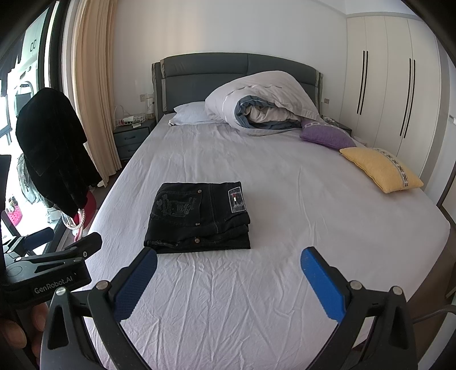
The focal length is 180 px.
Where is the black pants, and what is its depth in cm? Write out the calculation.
Location: (199, 218)
Edge pixels: (149, 218), (249, 217)
Apparent size = sqrt((249 - 149)^2 + (218 - 217)^2) = 100 px
Actual size: about 25.3 cm
Distance = focal length * actual size / apparent size = 180 * 25.3 / 100 = 45.5 cm
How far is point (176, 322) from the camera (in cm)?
25.8
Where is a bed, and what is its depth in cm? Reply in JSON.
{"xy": [285, 285], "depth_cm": 32.4}
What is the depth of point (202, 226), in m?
0.418
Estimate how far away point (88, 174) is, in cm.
91.5
